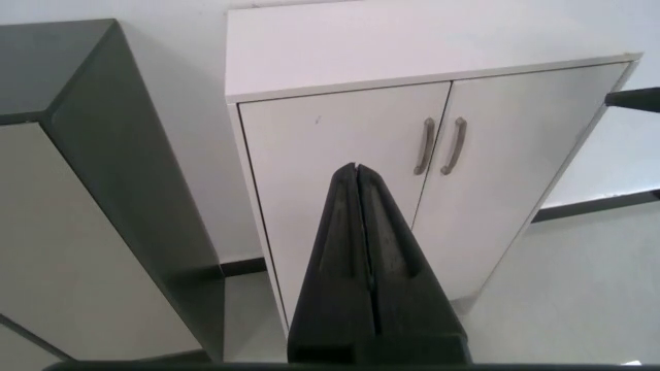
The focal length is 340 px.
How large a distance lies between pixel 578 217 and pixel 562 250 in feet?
0.49

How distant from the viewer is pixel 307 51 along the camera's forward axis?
15.00 inches

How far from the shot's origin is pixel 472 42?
0.39 metres

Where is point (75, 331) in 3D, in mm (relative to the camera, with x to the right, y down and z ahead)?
(-423, 233, 566)

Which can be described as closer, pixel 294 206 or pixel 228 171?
pixel 294 206

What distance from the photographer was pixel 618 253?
1.00 metres

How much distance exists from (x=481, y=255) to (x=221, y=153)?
1.824ft

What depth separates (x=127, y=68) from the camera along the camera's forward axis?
0.49 meters

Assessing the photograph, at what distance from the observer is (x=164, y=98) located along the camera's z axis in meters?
0.57

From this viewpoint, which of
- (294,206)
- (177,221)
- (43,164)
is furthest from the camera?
(177,221)

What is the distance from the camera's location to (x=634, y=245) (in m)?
1.02

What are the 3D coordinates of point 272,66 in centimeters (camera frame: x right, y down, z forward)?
(-5.9, -13.1, 35.6)

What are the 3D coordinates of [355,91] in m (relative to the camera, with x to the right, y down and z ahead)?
(0.027, -0.101, 0.343)

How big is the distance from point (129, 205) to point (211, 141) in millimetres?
238

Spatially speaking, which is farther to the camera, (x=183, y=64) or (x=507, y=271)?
(x=507, y=271)

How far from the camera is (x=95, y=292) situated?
19.70 inches

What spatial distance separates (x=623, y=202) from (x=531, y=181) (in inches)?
33.70

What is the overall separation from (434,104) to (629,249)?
1.04 metres

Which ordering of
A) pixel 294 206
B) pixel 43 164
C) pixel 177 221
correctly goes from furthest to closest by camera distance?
pixel 177 221 → pixel 294 206 → pixel 43 164

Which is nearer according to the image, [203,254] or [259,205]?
[259,205]

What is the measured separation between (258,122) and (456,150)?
9.81 inches

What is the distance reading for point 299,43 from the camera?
0.39 meters

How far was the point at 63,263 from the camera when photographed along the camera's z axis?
44.5 cm
